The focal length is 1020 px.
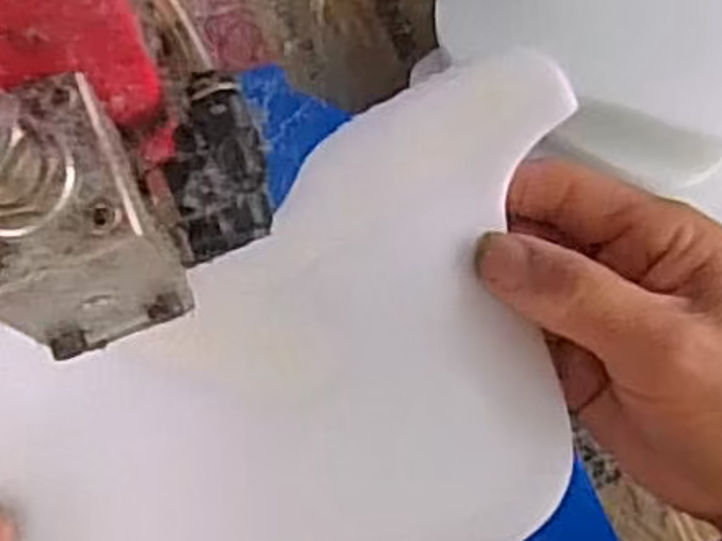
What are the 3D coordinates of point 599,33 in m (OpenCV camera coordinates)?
(0.118, -0.116, 0.524)

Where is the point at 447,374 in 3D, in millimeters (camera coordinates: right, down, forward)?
(26, 32, 306)

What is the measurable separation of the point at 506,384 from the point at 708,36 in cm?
28.8

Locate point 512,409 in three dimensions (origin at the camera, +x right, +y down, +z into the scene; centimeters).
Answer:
(4.5, 4.2, 30.4)

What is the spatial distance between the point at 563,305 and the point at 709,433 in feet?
0.179

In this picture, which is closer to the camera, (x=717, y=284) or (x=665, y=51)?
(x=717, y=284)

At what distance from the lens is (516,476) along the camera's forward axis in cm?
29.9

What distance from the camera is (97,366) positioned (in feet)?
0.964

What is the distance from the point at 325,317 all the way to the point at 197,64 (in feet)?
0.358

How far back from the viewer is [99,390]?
29.3 cm

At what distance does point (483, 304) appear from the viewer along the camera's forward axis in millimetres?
309

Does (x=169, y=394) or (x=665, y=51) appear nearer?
(x=169, y=394)

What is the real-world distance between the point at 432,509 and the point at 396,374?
0.136 feet

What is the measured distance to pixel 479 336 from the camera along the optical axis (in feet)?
1.009

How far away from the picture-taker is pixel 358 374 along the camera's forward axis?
30.5 cm

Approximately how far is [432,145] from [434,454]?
9.3cm

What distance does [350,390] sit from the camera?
30.5 cm

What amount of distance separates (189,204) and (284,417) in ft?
0.353

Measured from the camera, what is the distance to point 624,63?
52.2 cm

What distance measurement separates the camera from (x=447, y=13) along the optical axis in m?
0.513
